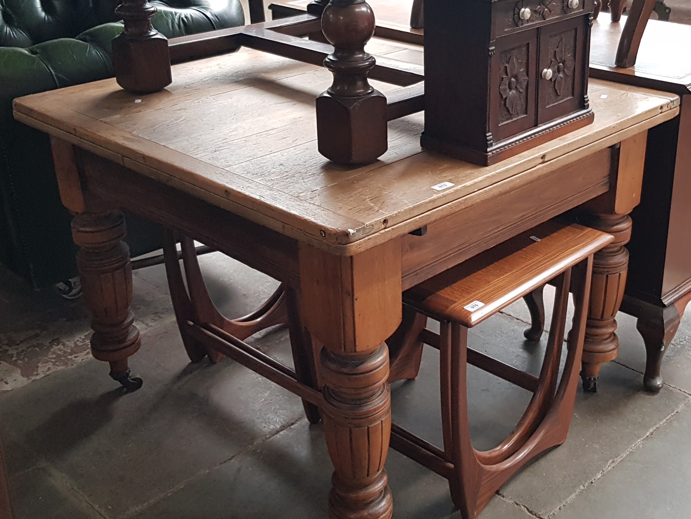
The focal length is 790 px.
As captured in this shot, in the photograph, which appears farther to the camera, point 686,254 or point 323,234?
point 686,254

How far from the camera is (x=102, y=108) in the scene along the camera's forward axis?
67.5 inches

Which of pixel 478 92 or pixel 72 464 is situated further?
pixel 72 464

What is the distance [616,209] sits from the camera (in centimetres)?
174

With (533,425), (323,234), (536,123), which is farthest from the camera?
(533,425)

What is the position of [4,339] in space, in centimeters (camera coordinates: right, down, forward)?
(-109, 25, 253)

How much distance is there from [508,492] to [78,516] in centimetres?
98

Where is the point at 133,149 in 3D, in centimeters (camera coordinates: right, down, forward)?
(-39, -20, 146)

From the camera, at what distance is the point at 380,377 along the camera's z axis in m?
1.34

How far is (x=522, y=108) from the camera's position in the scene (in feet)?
4.58

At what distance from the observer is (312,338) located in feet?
6.06

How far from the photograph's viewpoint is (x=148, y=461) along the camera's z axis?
195 centimetres

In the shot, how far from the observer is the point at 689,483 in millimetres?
1811

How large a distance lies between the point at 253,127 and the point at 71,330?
4.29ft

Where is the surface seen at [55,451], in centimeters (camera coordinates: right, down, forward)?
(-73, 48, 200)

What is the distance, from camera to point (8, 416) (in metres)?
2.14

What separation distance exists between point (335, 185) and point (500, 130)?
1.01 feet

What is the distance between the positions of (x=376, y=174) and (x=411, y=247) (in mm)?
134

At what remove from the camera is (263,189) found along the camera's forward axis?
1.27 meters

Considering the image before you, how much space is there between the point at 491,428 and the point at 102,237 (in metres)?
1.08

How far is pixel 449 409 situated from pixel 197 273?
0.88 meters

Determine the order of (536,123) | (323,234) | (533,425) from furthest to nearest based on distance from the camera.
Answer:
(533,425) > (536,123) > (323,234)
